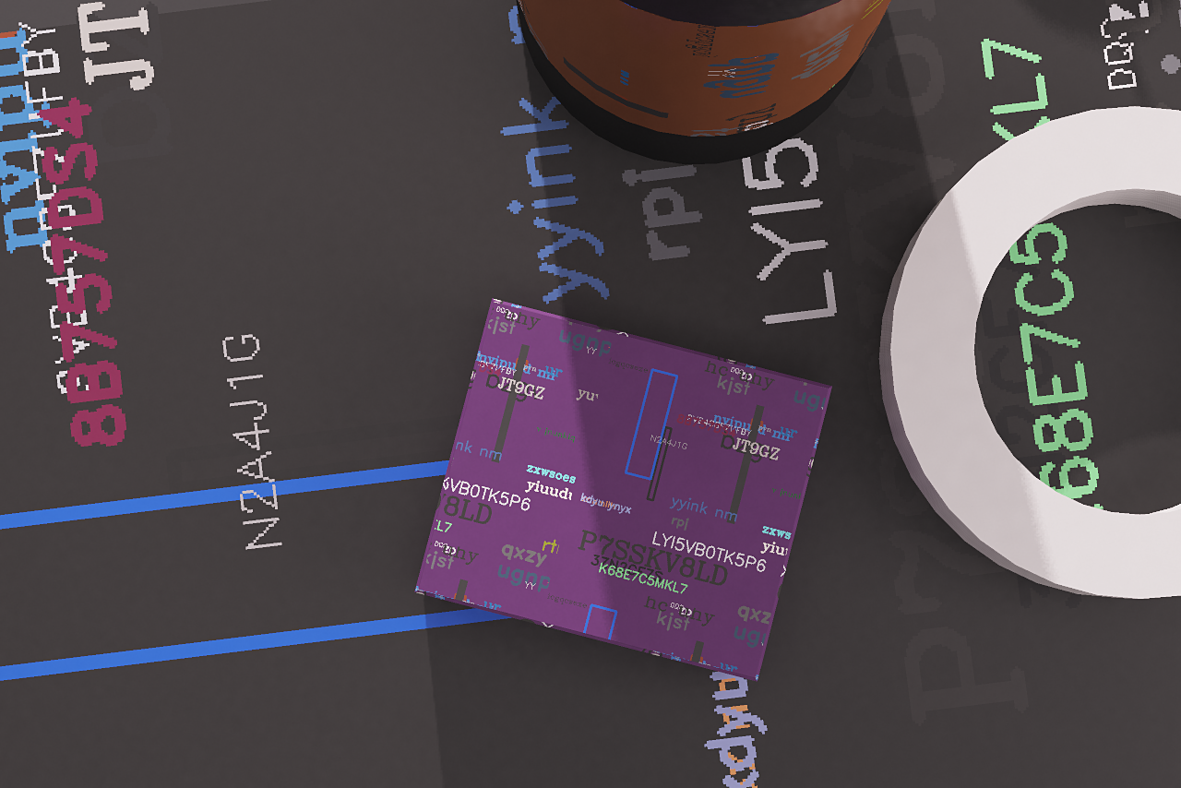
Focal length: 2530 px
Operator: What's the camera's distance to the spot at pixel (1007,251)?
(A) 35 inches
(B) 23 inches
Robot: B
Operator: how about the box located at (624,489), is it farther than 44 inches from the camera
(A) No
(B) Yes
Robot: A
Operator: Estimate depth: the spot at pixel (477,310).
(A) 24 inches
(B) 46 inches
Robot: A
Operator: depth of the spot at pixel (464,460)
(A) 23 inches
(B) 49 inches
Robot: A
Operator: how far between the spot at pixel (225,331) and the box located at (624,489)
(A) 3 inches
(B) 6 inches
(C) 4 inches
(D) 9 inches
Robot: C
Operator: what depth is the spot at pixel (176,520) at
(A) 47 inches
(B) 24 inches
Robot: B
